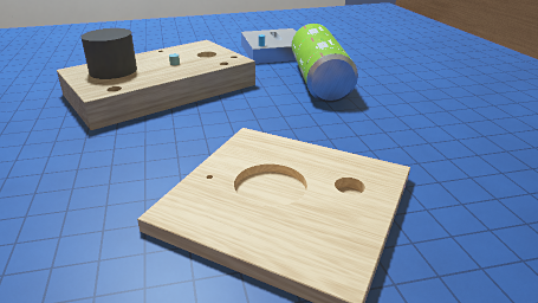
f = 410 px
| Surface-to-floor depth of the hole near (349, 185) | 0.9 centimetres |
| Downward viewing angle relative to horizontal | 31° |
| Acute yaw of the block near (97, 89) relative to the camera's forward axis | 52° |
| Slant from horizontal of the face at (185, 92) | 90° |
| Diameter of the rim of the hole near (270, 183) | 5.2 centimetres |
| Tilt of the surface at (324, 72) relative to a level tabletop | 90° |
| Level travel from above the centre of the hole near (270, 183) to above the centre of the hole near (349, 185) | 5.6 centimetres |
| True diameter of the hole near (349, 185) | 2.1 centimetres |
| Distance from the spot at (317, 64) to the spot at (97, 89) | 22.1 centimetres |
